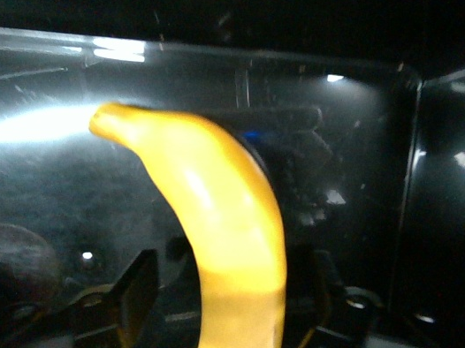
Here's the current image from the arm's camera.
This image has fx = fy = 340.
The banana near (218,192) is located 6 cm from the end effector's fingertips.
